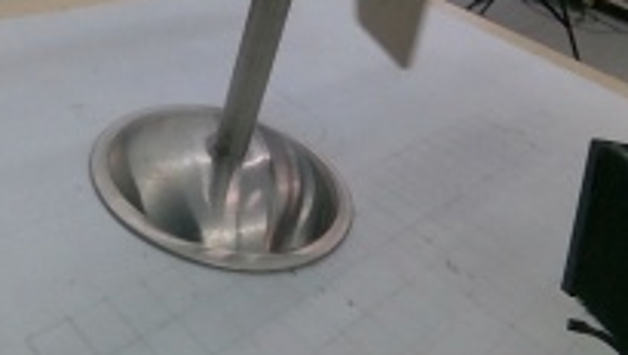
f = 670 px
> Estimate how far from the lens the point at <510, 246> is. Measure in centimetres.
Roughly 41.2cm.
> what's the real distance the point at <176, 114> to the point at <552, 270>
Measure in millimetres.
Roughly 233mm.
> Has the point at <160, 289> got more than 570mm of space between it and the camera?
Nope.
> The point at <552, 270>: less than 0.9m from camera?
Yep.
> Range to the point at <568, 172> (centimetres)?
Roughly 51.0cm.
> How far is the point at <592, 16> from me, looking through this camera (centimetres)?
Roughly 340.6cm.
